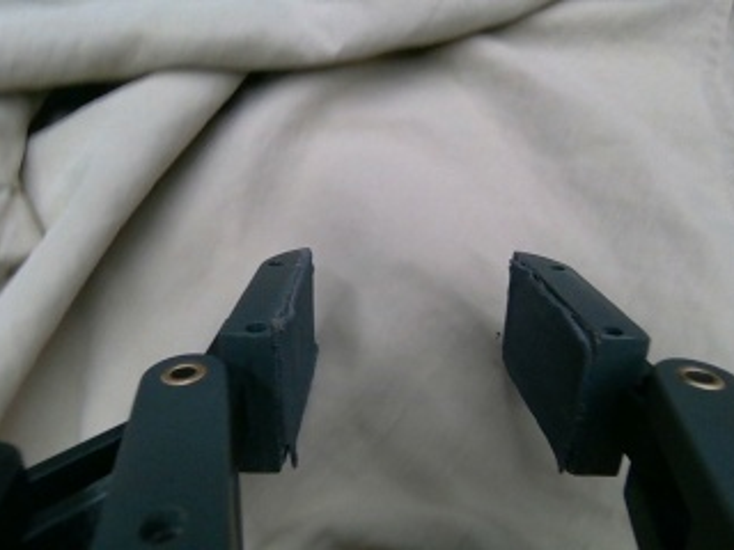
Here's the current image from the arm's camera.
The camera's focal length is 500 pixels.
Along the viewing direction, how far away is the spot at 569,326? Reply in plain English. 2.9 inches.
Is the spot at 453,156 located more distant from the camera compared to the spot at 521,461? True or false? true
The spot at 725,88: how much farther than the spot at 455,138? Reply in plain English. Estimated 1.1 inches.
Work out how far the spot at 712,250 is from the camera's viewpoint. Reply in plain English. It's about 5.2 inches away.
